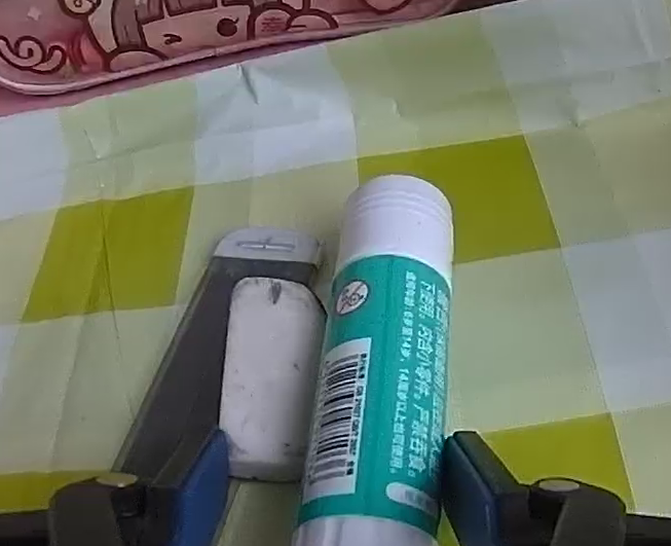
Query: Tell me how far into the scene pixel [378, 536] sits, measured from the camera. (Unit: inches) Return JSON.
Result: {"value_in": 5.0}
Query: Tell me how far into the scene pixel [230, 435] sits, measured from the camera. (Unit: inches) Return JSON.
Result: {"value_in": 6.7}
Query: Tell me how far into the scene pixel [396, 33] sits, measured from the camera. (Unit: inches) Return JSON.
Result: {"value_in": 9.5}
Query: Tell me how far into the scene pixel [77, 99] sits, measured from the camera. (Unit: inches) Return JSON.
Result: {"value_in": 12.8}
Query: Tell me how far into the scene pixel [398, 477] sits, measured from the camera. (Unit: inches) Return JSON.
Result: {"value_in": 5.5}
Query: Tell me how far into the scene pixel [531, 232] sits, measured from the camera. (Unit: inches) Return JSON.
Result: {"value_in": 8.5}
